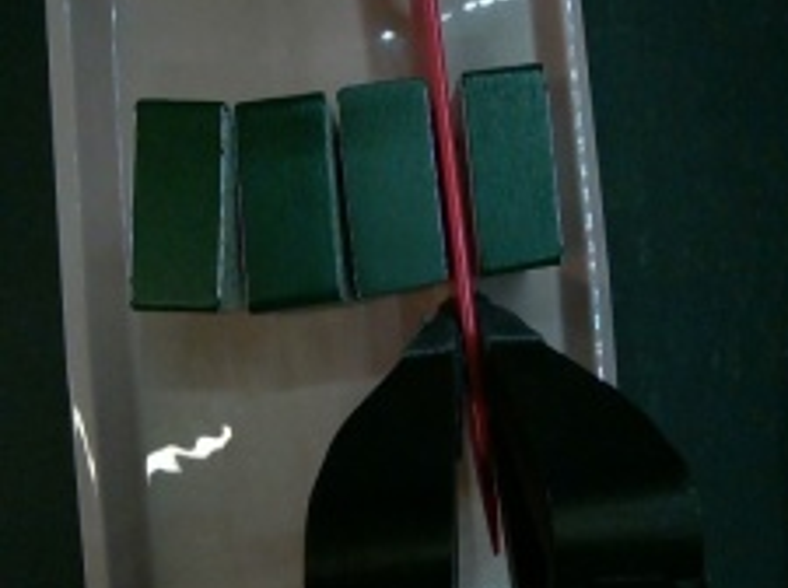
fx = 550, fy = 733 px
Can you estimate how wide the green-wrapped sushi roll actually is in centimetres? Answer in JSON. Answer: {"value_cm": 2.0}
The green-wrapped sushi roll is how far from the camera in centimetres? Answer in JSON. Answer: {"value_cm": 12.4}
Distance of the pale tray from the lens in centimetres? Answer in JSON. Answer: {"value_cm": 15.2}
